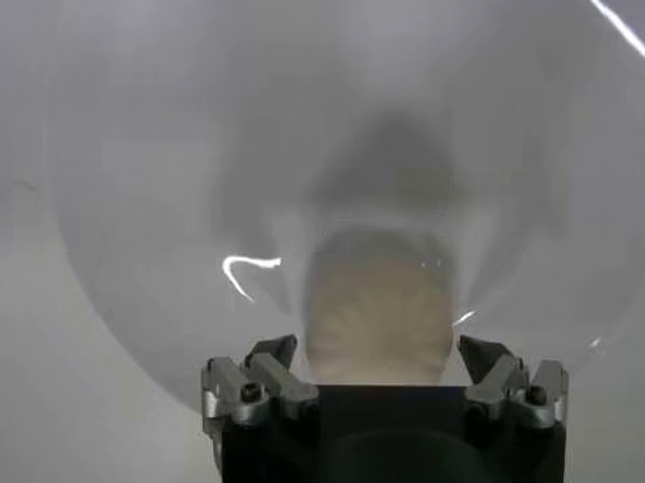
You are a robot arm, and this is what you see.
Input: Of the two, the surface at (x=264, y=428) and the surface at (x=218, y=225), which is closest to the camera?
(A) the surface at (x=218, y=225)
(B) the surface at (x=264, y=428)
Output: (B) the surface at (x=264, y=428)
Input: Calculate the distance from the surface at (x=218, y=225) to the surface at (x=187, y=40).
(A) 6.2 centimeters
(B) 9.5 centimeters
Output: (B) 9.5 centimeters
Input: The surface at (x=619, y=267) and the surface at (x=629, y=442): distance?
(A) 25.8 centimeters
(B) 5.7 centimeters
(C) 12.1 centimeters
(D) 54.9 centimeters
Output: (C) 12.1 centimeters
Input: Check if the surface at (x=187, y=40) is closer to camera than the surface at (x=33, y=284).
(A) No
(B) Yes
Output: (B) Yes
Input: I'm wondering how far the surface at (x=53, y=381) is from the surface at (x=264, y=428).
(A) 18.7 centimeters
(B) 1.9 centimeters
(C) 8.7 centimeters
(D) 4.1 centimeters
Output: (A) 18.7 centimeters
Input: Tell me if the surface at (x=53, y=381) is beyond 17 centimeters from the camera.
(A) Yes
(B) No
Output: (A) Yes
